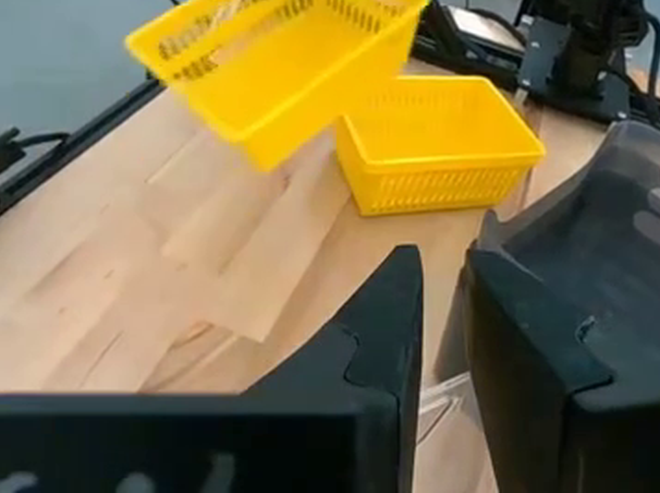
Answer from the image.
Query: Say whether the basket located at column 274, row 61 is less than 0.2 meters from the pincer tips. True or false?
Result: false
